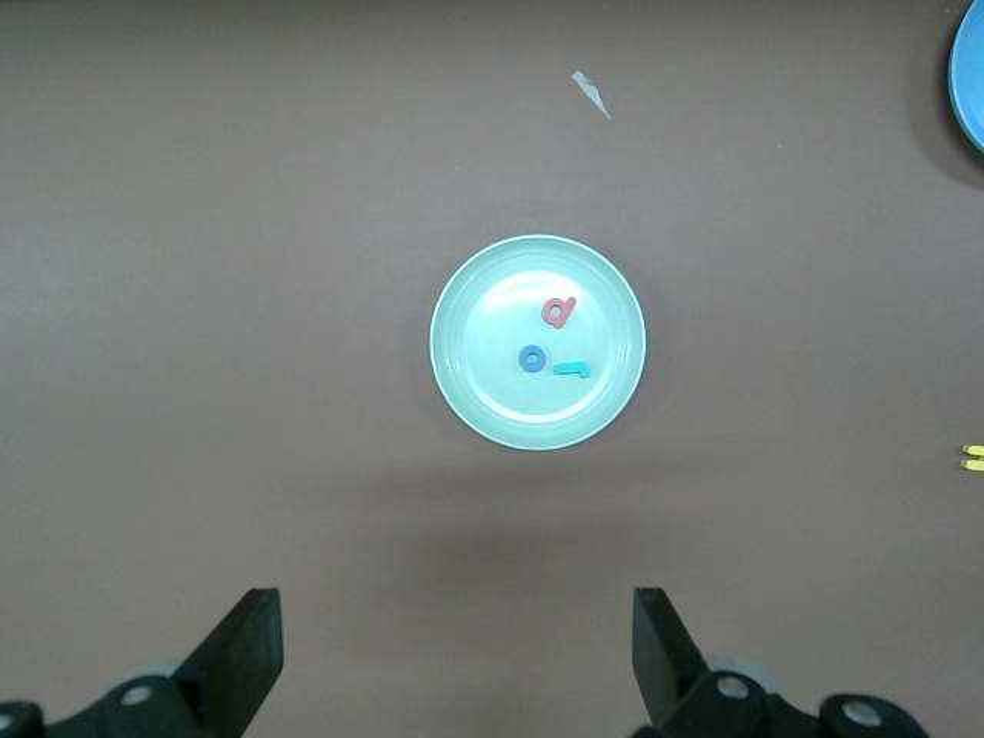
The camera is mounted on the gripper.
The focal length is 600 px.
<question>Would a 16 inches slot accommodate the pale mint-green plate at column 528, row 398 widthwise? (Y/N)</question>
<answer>Y</answer>
